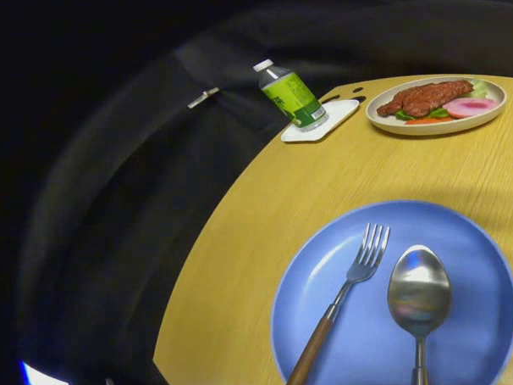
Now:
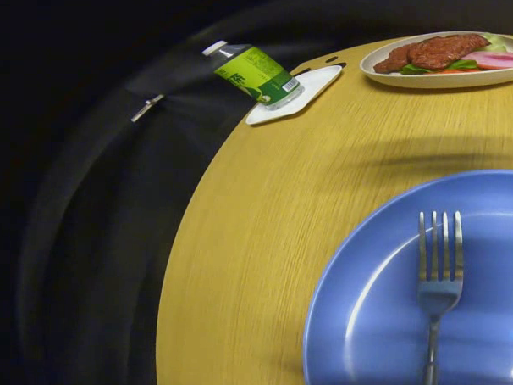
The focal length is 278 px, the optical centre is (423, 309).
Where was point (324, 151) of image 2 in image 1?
[325, 176]
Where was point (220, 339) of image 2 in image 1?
[224, 293]
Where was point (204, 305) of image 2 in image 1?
[219, 269]
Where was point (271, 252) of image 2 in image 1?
[274, 240]
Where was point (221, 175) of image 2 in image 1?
[253, 178]
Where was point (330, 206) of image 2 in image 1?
[317, 216]
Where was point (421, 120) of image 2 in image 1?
[391, 162]
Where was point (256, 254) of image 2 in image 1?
[264, 240]
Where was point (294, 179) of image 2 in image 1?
[301, 193]
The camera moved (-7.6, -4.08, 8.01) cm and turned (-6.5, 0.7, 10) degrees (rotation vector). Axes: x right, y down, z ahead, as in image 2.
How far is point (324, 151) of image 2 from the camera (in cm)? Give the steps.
In image 1: (325, 176)
Lens distortion: too large to triangulate
Depth by eye ≈ 19.8 cm
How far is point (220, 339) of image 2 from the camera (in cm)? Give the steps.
In image 1: (224, 293)
Lens distortion: too large to triangulate
Depth by eye ≈ 19.4 cm
